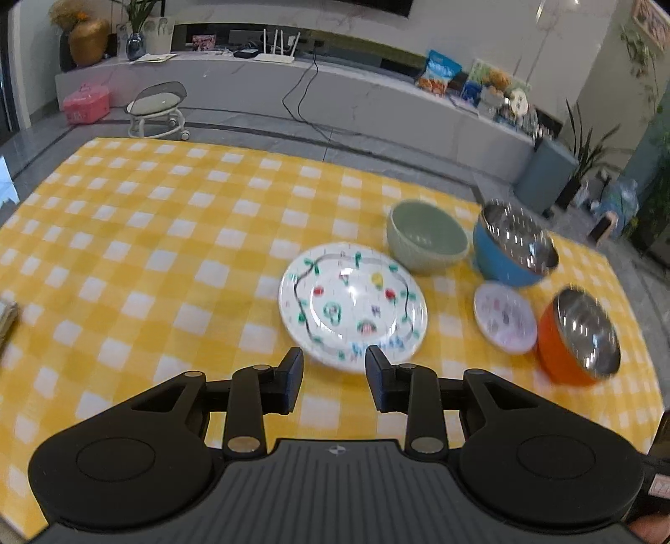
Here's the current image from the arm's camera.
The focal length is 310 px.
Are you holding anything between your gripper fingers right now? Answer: No, there is nothing held between my fingers.
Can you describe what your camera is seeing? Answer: Beyond my black gripper, plates and bowls are laid out on a table with a yellow and white checked cloth, and a long ledge with plants and household items stands behind it.
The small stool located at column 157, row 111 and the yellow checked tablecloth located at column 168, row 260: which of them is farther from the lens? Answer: the small stool
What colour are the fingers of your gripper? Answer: Black
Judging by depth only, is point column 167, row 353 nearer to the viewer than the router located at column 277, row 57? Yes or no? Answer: yes
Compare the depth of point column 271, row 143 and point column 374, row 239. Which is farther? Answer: point column 271, row 143
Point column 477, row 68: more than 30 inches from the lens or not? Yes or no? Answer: yes
